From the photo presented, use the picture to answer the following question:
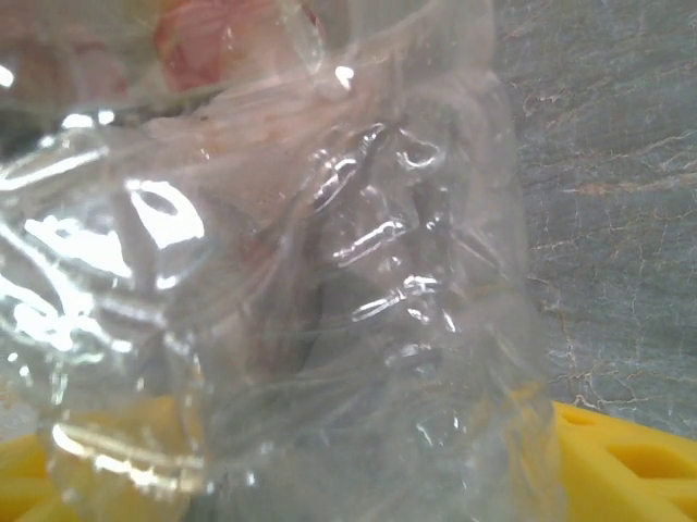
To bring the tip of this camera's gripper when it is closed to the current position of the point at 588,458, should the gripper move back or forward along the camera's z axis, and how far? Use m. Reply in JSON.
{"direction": "back", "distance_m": 0.028}

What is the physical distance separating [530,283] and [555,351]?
0.189 feet

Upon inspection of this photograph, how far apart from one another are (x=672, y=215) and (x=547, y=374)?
0.438ft

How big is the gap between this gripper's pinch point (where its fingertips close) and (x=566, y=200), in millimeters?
308

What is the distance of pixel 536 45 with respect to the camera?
46.0cm

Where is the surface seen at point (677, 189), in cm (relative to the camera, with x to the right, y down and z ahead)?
(21.9, -4.6, 28.4)

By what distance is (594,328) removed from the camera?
0.28 meters

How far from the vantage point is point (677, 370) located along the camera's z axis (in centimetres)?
23.5

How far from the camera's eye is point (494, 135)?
0.43m

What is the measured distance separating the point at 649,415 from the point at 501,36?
45.3 centimetres

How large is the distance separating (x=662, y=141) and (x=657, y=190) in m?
0.04

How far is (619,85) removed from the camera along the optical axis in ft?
1.18

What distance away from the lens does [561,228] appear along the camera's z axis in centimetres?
32.8

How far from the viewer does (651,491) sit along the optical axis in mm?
57

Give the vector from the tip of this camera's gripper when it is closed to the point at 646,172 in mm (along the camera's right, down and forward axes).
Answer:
(212, -97, 211)

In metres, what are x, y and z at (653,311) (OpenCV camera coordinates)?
(0.184, 0.033, 0.257)

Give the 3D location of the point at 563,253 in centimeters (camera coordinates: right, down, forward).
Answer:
(15.7, -0.3, 31.6)

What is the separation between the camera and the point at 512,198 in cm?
37.5

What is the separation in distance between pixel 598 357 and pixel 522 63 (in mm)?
337

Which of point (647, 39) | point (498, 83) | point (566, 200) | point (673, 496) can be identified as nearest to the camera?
point (673, 496)

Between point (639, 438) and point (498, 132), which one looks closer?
point (639, 438)

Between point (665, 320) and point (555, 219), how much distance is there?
0.11 m

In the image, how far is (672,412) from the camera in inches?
8.97

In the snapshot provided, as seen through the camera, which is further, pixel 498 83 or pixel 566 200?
pixel 498 83

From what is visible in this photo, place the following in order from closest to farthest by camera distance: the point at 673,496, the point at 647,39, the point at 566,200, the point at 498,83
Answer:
the point at 673,496 < the point at 566,200 < the point at 647,39 < the point at 498,83

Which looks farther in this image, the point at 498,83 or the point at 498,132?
the point at 498,83
